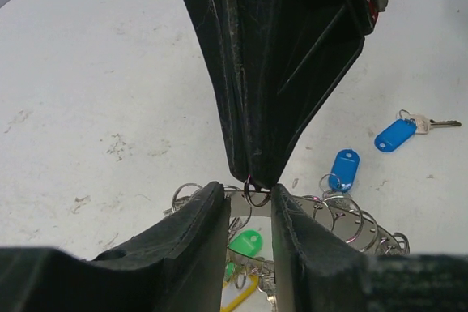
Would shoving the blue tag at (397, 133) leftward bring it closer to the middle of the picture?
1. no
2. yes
2.
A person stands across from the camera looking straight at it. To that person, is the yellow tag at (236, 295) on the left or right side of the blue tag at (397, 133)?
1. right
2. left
1.
